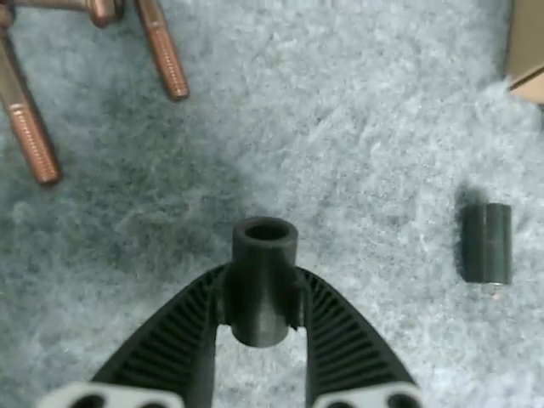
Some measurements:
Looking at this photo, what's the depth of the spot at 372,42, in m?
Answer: Estimated at 0.182 m.
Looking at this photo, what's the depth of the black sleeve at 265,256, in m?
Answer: Estimated at 0.101 m.
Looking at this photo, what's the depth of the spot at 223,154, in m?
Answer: Estimated at 0.159 m.
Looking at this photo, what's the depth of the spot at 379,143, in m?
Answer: Estimated at 0.173 m.
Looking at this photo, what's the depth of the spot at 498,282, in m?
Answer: Estimated at 0.157 m.
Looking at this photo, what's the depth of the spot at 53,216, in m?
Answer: Estimated at 0.143 m.
